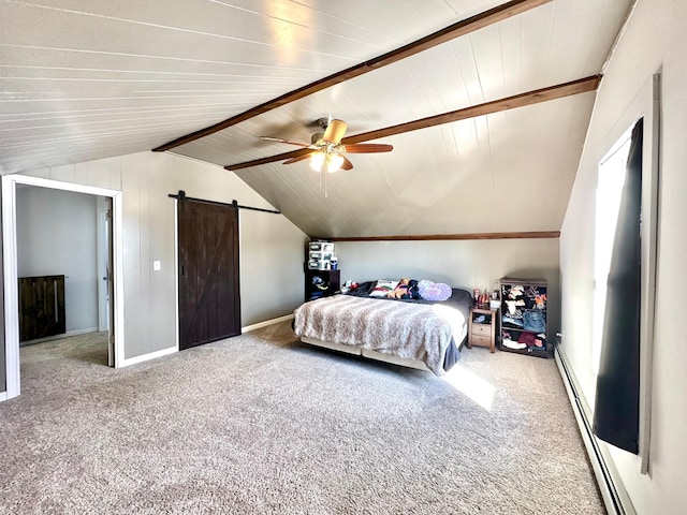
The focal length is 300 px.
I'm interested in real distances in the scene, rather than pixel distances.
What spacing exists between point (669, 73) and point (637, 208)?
517 mm

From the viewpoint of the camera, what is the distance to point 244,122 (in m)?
2.98

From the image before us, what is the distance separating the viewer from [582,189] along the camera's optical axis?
2.76 metres

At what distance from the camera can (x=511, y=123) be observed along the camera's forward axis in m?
2.74

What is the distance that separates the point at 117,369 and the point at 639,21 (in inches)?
203

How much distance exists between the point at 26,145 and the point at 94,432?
2.12m

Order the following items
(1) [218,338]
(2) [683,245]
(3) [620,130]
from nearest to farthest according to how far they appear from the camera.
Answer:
(2) [683,245] → (3) [620,130] → (1) [218,338]

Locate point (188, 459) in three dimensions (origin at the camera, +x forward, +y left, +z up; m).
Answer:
(1.93, 1.01, -1.32)

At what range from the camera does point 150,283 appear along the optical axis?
12.5 feet

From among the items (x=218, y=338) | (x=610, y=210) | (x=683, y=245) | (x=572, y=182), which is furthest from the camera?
(x=218, y=338)

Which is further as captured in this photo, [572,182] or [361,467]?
[572,182]

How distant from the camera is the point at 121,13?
957mm

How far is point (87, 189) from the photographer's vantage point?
325 cm

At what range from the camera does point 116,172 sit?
3471mm

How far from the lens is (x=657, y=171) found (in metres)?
1.16

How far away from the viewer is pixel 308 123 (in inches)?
118

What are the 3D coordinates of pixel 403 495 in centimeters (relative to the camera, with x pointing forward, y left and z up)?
(165, -33, -133)

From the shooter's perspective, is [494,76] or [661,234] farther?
[494,76]

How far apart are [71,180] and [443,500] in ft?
14.1

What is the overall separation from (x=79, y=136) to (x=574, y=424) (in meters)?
4.33

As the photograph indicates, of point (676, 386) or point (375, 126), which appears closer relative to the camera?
point (676, 386)

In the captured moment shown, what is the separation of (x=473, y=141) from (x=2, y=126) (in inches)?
138

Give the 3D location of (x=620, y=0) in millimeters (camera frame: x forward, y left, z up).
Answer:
(1531, -1440, 1334)
